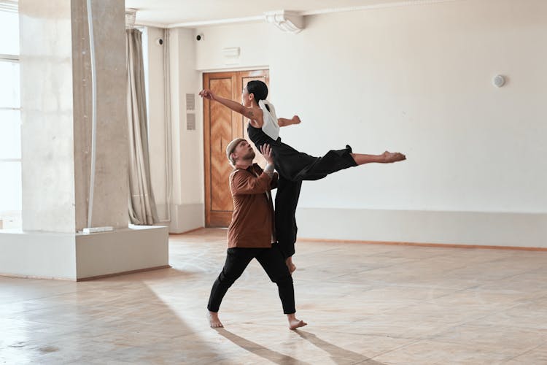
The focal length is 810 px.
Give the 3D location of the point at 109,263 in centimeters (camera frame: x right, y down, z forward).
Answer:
(-162, 81, 802)

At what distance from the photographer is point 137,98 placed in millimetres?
12172

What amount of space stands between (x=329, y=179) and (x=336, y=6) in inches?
93.8

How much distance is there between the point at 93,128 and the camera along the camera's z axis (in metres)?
7.96

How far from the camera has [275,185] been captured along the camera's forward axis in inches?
211

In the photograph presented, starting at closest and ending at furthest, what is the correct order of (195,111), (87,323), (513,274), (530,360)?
(530,360)
(87,323)
(513,274)
(195,111)

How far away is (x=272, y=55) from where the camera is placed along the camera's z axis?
11.9 meters

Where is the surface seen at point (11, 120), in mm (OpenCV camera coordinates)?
(-3755, -893, 11594)

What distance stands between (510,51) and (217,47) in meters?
4.69

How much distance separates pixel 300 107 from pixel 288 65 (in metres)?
0.65

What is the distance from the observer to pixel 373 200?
11148mm

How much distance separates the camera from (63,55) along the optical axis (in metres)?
7.96

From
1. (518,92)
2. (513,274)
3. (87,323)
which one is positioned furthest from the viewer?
(518,92)

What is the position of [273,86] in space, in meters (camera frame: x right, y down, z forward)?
(-0.01, -1.41, 11.93)

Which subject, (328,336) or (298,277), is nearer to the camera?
(328,336)

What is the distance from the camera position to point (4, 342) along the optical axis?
517 cm

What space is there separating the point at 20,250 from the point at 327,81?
16.9 ft

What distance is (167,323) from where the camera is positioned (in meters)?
5.69

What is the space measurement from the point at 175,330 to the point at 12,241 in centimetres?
340

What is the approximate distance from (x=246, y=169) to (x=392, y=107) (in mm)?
6029

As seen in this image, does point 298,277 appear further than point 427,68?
No

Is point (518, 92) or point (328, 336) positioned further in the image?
point (518, 92)

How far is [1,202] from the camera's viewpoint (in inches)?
461
